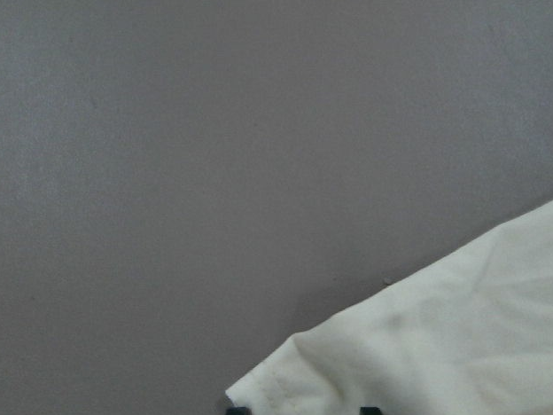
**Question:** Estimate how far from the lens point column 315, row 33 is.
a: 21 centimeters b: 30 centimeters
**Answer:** a

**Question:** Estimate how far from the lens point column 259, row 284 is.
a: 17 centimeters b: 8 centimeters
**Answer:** a

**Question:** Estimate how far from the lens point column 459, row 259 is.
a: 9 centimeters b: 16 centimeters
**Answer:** b

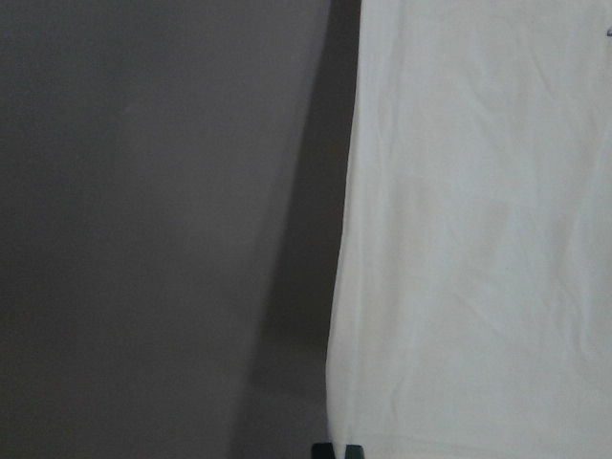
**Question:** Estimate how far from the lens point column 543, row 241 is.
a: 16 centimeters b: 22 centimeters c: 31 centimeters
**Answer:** b

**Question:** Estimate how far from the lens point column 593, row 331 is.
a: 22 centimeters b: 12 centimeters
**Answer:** a

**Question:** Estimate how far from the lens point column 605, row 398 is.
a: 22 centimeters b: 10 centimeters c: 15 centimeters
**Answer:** a

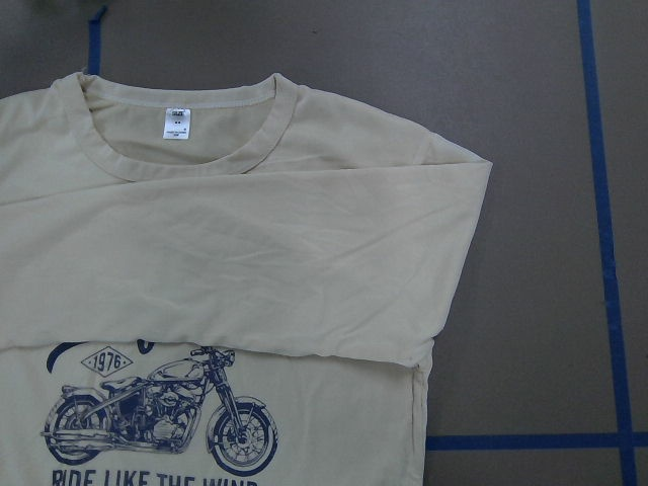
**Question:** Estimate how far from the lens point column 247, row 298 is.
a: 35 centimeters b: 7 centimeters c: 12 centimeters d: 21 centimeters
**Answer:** a

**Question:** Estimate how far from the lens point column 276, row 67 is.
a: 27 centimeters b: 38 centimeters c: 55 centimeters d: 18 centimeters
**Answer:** b

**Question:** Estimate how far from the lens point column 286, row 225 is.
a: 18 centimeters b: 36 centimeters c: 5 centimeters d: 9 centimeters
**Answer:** b

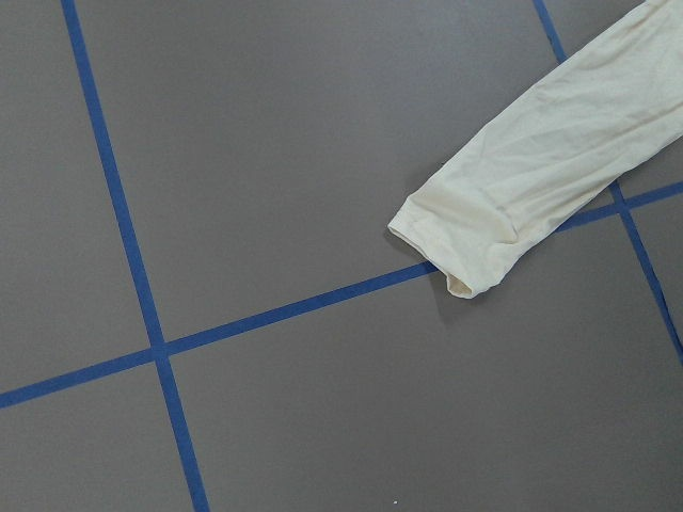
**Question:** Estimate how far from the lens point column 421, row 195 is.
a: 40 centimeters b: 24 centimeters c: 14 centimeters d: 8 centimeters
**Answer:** a

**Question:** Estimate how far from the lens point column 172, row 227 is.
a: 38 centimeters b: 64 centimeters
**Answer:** a

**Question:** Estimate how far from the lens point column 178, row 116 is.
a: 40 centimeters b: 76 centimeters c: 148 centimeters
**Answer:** a

